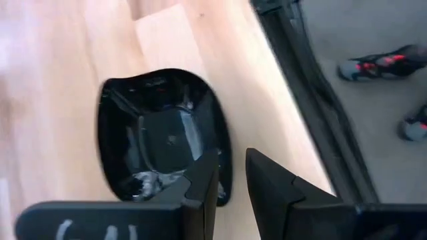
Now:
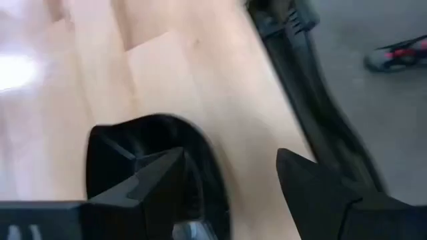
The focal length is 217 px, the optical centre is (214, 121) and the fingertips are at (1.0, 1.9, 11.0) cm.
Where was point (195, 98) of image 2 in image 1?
[199, 62]
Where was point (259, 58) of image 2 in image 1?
[256, 31]
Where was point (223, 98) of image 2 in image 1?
[225, 63]
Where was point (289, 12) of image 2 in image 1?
out of view
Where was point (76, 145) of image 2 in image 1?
[83, 104]
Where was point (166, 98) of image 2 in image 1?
[172, 62]
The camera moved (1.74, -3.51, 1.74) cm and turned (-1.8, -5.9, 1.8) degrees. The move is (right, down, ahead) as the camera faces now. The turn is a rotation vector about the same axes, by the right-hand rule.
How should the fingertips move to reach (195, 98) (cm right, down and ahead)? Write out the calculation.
Match in image 1: (199, 62)
Lens distortion: small
Without the rotation = (199, 62) rotated by (1.8, 5.9, -1.8) degrees = (219, 55)
Disparity in y = 55 - 98 = -43 px
Pixels from centre = 55 - 121 = -66 px
Depth = (focal length * move down - pixels from centre * move ahead) / disparity = (217 * (-3.51) - (-66) * 1.74) / (-43) = (-761.67 - (-114.84)) / (-43) = -646.83 / (-43) = 15.0 cm
Right of the camera = (x - centre x) * depth / focal length = (195 - 214) * 15.0 / 217 = -1.3 cm
Down from the camera = (y - centre y) * depth / focal length = (98 - 121) * 15.0 / 217 = -1.6 cm
From the fingertips = (right, down, depth) - fingertips = (-1.3, -1.6, 15.0) - (1.0, 1.9, 11.0) = (-2.3, -3.5, 4.0) cm
Between the fingers? no
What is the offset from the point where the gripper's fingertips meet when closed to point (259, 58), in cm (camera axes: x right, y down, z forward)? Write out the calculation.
Match in image 1: (256, 31)
Lens distortion: small
Without the rotation = (256, 31) rotated by (1.8, 5.9, -1.8) degrees = (277, 19)
Disparity in y = 19 - 58 = -39 px
Pixels from centre = 19 - 121 = -102 px
Depth = (focal length * move down - pixels from centre * move ahead) / disparity = (217 * (-3.51) - (-102) * 1.74) / (-39) = (-761.67 - (-177.48)) / (-39) = -584.19 / (-39) = 15.0 cm
Right of the camera = (x - centre x) * depth / focal length = (259 - 214) * 15.0 / 217 = 3.1 cm
Down from the camera = (y - centre y) * depth / focal length = (58 - 121) * 15.0 / 217 = -4.4 cm
From the fingertips = (right, down, depth) - fingertips = (3.1, -4.4, 15.0) - (1.0, 1.9, 11.0) = (2.1, -6.3, 4.0) cm
Between the fingers? no
